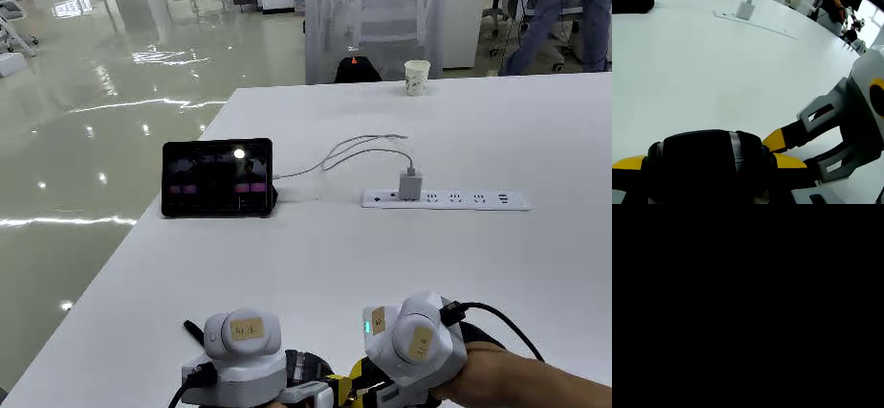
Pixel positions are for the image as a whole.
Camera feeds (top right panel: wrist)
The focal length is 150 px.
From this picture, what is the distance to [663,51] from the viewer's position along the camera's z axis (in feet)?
0.708

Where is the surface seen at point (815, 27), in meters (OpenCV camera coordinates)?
(0.525, -0.510, 0.931)

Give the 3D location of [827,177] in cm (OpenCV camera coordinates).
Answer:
(7.8, 7.0, 11.5)

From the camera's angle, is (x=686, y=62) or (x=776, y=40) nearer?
(x=686, y=62)

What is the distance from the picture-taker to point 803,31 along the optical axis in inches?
25.80

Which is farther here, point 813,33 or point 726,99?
point 813,33

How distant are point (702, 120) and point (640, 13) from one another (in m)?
0.324

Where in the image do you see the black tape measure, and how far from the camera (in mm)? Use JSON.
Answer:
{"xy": [702, 181], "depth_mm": 64}

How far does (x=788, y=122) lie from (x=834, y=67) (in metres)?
0.441

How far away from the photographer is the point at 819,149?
23.3cm

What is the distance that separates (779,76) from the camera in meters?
0.304

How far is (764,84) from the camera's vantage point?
26.8 cm

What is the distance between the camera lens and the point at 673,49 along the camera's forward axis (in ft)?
0.748

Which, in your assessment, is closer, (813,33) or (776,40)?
(776,40)

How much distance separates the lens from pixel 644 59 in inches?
7.45

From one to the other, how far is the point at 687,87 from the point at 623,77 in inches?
3.87

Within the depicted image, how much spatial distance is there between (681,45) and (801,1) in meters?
5.908

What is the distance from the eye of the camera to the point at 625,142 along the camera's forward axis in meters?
0.118
